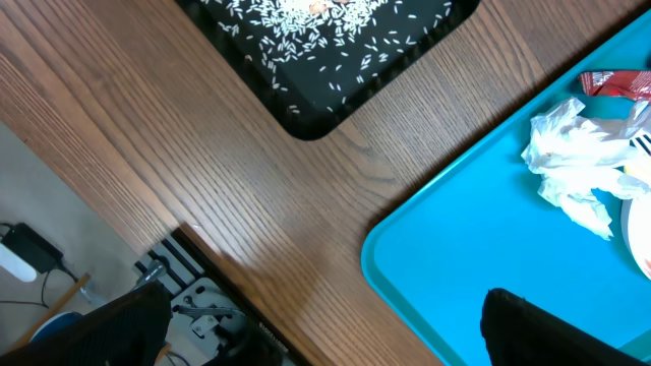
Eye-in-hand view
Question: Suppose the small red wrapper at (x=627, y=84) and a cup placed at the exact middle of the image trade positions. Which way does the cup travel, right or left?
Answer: Right.

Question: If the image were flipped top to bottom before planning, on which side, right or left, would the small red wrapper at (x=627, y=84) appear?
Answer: Right.

